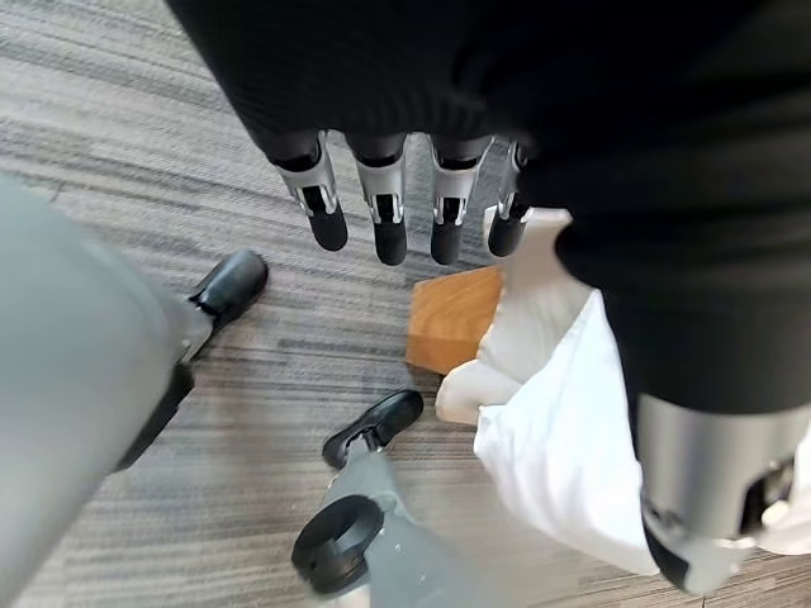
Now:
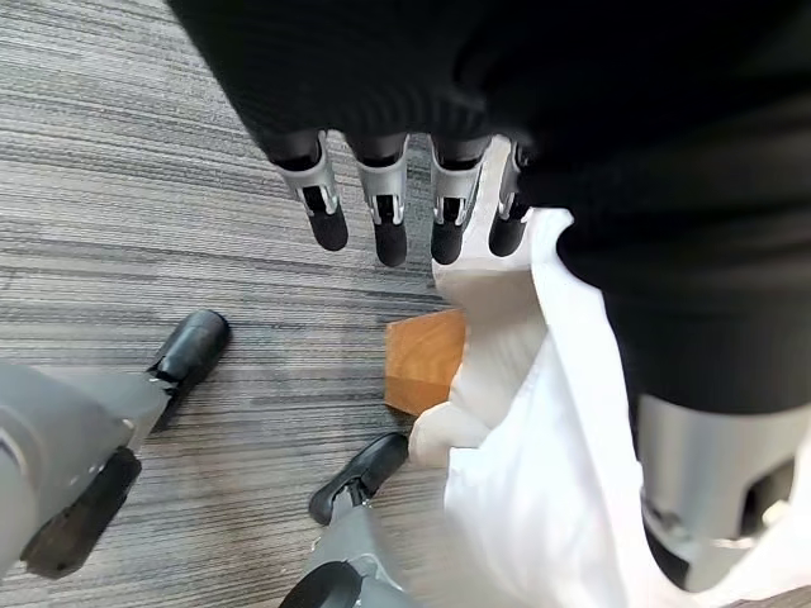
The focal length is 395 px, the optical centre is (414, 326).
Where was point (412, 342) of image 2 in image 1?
[443, 301]
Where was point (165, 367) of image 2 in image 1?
[205, 299]
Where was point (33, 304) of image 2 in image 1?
[78, 220]
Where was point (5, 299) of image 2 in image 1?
[51, 211]
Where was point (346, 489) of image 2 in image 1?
[361, 436]
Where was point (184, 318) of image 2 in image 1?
[223, 252]
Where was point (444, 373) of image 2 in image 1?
[472, 331]
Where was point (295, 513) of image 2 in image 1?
[309, 455]
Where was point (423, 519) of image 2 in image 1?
[429, 477]
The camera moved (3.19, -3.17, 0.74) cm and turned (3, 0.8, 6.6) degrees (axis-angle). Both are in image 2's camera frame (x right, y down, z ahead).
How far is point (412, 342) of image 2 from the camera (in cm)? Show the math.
Match in image 1: (443, 301)
Lens distortion: small
With the camera's turn undone = (443, 301) rotated by (-3, -0.8, -6.6) degrees = (436, 319)
Shift in x = 436 − 412 = 24 px
Pixels from centre = 436 − 414 = 22 px
Depth = (focal length × move right − pixels from centre × move ahead) ÷ shift = (395 × 3.19 − 22 × 0.74) ÷ 24 = (1260.05 − 16.28) ÷ 24 = 1243.77 ÷ 24 = 51.8 cm
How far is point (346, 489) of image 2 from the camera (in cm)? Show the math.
Match in image 1: (361, 436)
Lens distortion: small
With the camera's turn undone = (361, 436) rotated by (-3, -0.8, -6.6) degrees = (369, 465)
Shift in y = 465 − 489 = -24 px
Pixels from centre = 465 − 326 = 139 px
Depth = (focal length × move down − pixels from centre × move ahead) ÷ shift = (395 × (-3.17) − 139 × 0.74) ÷ (-24) = (-1252.15 − 102.86) ÷ (-24) = -1355.01 ÷ (-24) = 56.5 cm
